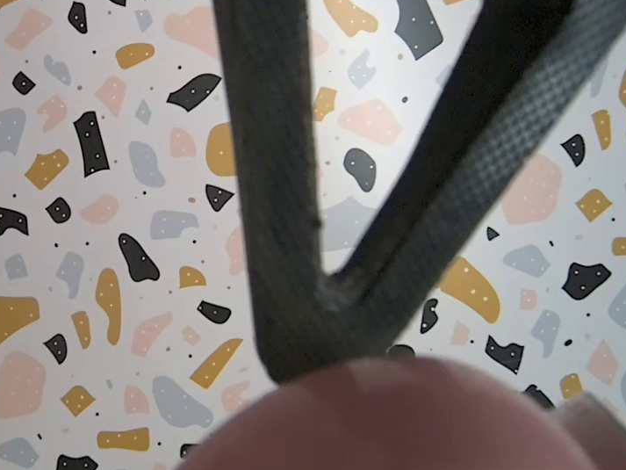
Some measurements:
depth from camera for the point at (577,227)
Answer in centimetres.
Approx. 64.1 centimetres.

please estimate depth for the point at (142,59)
Answer in centimetres.
Approx. 50.3 centimetres.

How far apart are the point at (86,451) and the point at (577,227) in real space, point to point, in centimetres?
Approx. 49.5 centimetres.

Is the point at (111,435) set back farther from the camera than the point at (593,191)? (yes/no)
No.

